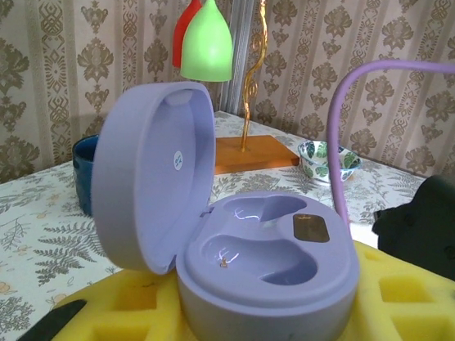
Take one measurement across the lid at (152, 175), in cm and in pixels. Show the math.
Actual size ≈ 3.6 cm
Edge pixels: (142, 270), (163, 84)
Size in the image = √((163 − 142)² + (270 − 84)²) = 187 px
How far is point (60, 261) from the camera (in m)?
0.340
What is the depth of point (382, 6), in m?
0.720
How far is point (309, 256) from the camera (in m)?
0.067
